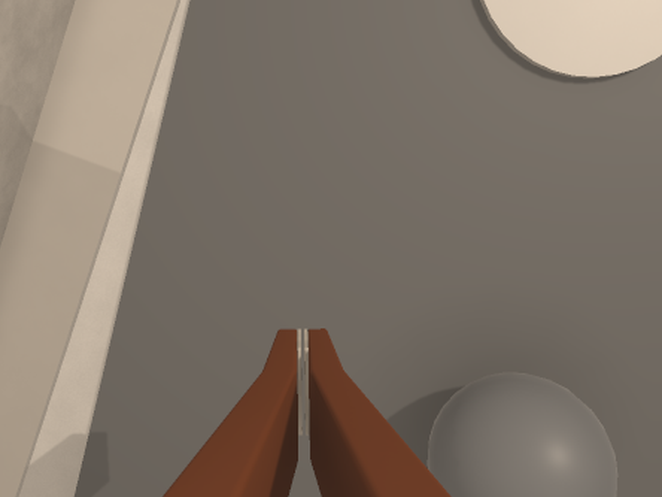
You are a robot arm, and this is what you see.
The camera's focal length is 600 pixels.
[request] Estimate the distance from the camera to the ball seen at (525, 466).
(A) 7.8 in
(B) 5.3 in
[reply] A
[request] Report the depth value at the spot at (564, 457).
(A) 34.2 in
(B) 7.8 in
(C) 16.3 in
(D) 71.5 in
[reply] B
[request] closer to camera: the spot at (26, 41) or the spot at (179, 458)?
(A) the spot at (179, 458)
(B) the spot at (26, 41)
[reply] A
